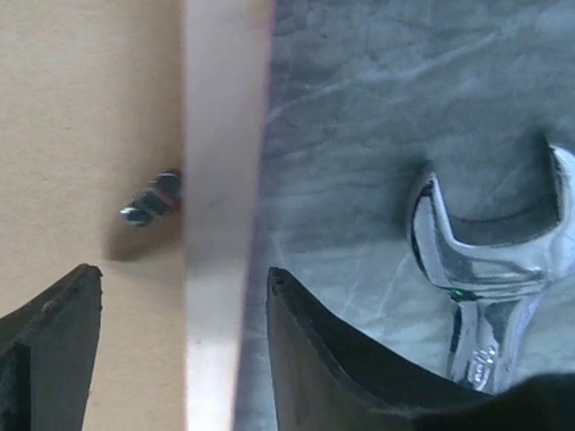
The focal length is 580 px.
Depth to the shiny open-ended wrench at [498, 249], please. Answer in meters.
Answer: 0.15m
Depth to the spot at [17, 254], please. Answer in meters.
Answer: 0.17m
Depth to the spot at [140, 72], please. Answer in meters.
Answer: 0.13m
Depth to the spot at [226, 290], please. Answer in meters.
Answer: 0.17m
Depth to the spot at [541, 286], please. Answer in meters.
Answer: 0.15m
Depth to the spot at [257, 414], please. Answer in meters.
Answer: 0.21m
